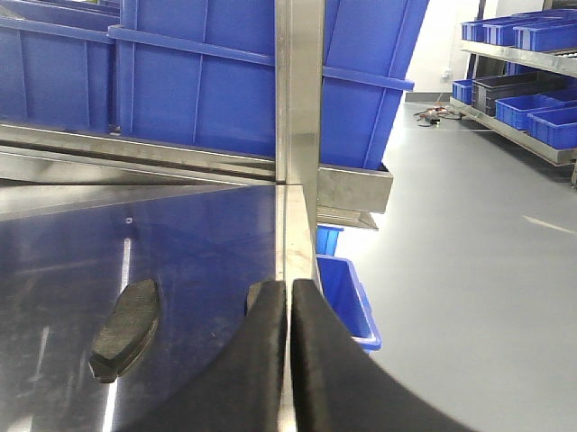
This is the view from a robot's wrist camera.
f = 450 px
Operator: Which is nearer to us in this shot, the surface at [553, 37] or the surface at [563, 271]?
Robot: The surface at [563, 271]
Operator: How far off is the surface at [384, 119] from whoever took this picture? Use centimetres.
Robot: 71 cm
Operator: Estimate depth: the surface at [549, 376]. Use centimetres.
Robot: 135 cm
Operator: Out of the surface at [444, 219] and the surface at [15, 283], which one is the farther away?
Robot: The surface at [444, 219]
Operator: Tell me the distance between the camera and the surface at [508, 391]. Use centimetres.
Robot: 130 cm
